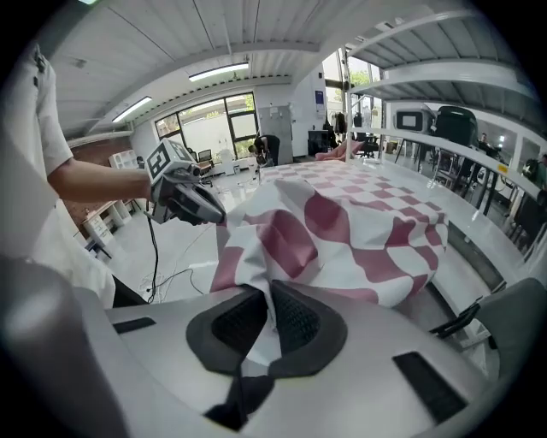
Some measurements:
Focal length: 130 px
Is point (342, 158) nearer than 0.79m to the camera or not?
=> No.
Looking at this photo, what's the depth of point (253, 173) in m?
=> 3.82m.
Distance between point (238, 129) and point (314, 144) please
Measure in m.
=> 2.59m.
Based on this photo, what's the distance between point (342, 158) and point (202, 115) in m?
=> 4.38m.
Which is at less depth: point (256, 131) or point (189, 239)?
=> Point (189, 239).
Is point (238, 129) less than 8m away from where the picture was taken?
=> Yes.
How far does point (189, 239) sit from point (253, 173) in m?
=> 2.84m.
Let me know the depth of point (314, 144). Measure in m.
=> 3.78m.
